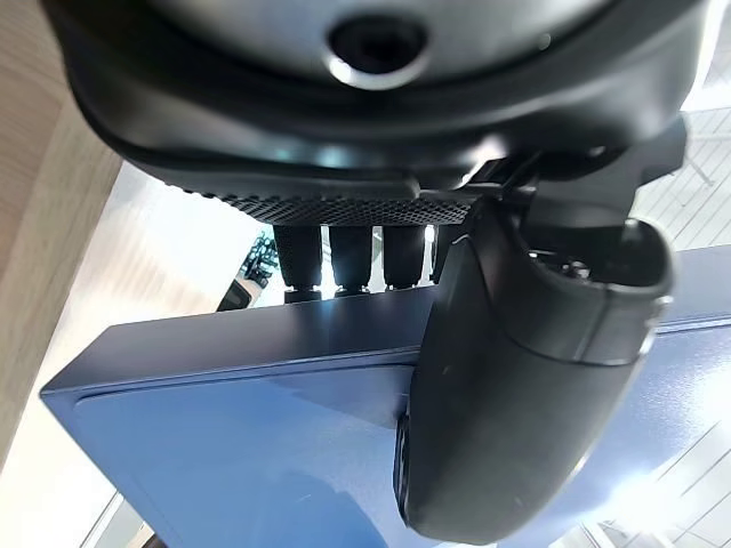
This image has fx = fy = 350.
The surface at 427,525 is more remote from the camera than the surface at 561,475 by 0.8 inches.
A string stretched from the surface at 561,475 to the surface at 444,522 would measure 1.5 inches.
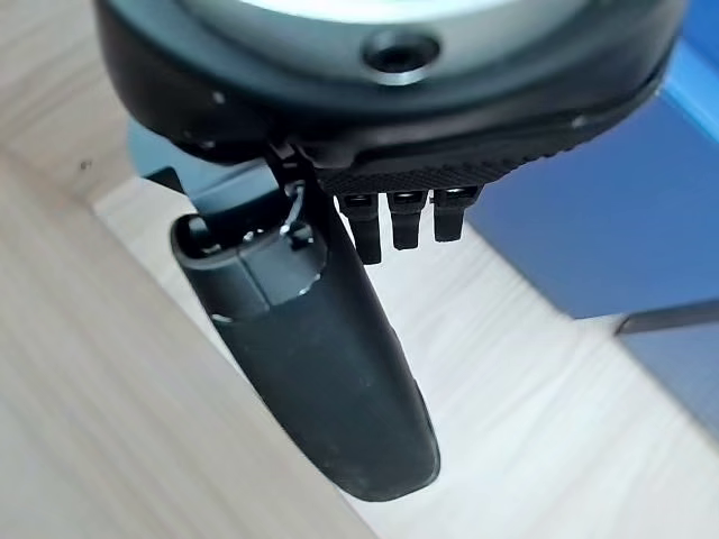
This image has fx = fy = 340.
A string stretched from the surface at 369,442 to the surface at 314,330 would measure 1.5 inches.
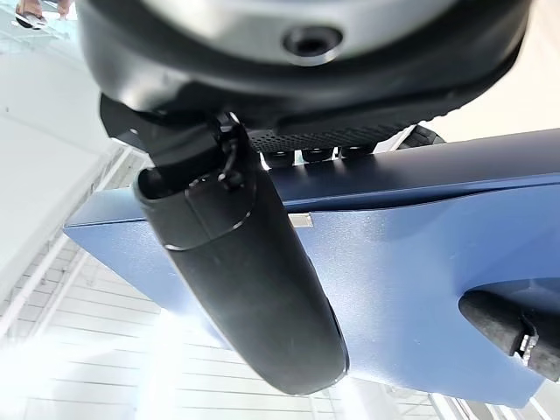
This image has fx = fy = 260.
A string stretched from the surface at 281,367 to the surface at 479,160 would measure 3.6 inches.
